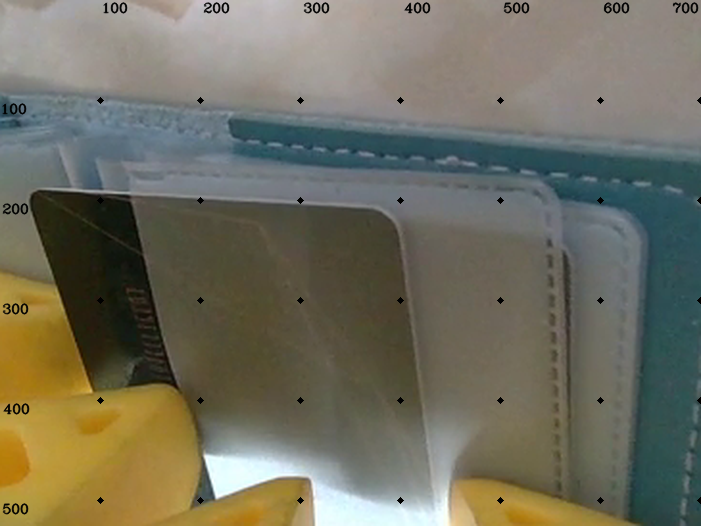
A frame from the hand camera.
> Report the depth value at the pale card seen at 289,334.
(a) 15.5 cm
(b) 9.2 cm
b
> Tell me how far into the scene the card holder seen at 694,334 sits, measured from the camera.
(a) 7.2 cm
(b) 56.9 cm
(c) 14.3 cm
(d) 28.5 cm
a
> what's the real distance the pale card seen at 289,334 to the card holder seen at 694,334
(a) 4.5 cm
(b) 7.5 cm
a
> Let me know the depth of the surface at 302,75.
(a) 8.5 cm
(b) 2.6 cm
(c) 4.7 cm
a
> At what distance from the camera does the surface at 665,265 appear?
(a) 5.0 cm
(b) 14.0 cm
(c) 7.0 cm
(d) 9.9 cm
c
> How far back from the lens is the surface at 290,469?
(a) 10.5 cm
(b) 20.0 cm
a
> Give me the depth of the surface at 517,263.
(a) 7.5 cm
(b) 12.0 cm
a
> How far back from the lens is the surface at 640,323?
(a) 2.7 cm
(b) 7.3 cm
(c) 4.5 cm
b
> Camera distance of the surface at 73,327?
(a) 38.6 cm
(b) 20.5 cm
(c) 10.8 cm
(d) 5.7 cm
c
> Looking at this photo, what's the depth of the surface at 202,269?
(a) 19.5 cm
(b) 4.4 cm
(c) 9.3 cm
c
